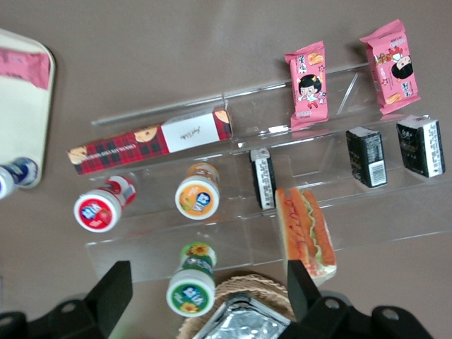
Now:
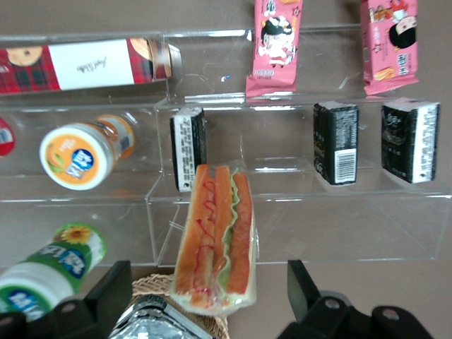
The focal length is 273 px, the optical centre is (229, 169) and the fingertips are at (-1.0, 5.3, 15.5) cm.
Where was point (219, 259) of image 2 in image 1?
[312, 248]
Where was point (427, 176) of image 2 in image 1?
[439, 170]
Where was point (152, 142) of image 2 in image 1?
[231, 177]
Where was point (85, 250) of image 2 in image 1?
[208, 259]
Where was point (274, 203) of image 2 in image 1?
[329, 207]
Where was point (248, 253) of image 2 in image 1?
[328, 241]
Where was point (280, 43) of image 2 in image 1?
[313, 91]
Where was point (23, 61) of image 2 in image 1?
[145, 139]
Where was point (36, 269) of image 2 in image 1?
[193, 272]
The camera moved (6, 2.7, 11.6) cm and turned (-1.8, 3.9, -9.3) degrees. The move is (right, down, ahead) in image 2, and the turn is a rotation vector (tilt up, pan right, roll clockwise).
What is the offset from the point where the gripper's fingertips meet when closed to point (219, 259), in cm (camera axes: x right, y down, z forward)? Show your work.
In image 1: (312, 248)
Lens distortion: small
With the camera's turn undone = (312, 248) rotated by (1.8, -3.9, 9.3) degrees = (279, 248)
Shift in x = 279 - 219 = 60 px
Pixels from centre = 279 - 229 = 50 px
Depth = (focal length * move right - pixels from centre * move ahead) / shift = (273 * 6 - 50 * 11.6) / 60 = (1638 - 580) / 60 = 1058 / 60 = 17.6 cm
Right of the camera = (x - centre x) * depth / focal length = (219 - 229) * 17.6 / 273 = -0.6 cm
Down from the camera = (y - centre y) * depth / focal length = (259 - 169) * 17.6 / 273 = 5.8 cm
Offset = (right, down, depth) - fingertips = (-0.6, 5.8, 17.6) - (-1.0, 5.3, 15.5) = (0.4, 0.5, 2.1) cm
Is that point where the fingertips would close? no
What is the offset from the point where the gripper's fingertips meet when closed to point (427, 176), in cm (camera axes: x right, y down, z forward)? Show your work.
In image 1: (439, 170)
Lens distortion: small
With the camera's turn undone = (439, 170) rotated by (1.8, -3.9, 9.3) degrees = (409, 192)
Shift in x = 409 - 427 = -18 px
Pixels from centre = 409 - 229 = 180 px
Depth = (focal length * move right - pixels from centre * move ahead) / shift = (273 * 6 - 180 * 11.6) / (-18) = (1638 - 2088) / (-18) = -450 / (-18) = 25.0 cm
Right of the camera ≈ 18.4 cm
Down from the camera ≈ 0.6 cm
Offset = (right, down, depth) - fingertips = (18.4, 0.6, 25.0) - (-1.0, 5.3, 15.5) = (19.4, -4.7, 9.5) cm
Is that point where the fingertips would close? no
